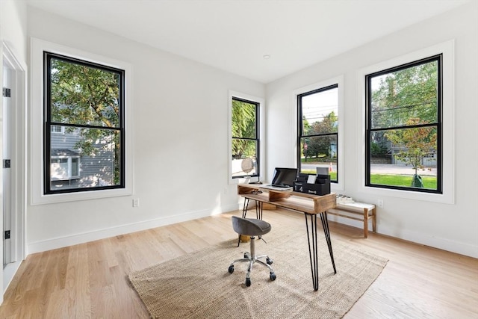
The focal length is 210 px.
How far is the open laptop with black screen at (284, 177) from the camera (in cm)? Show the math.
Endpoints: (273, 177), (296, 177)
True span ≈ 29.7 cm
Span in pixels = 296 - 273 = 23 px
Distance from the camera = focal length * true span / span in pixels = 210 * 29.7 / 23 = 271.2 cm
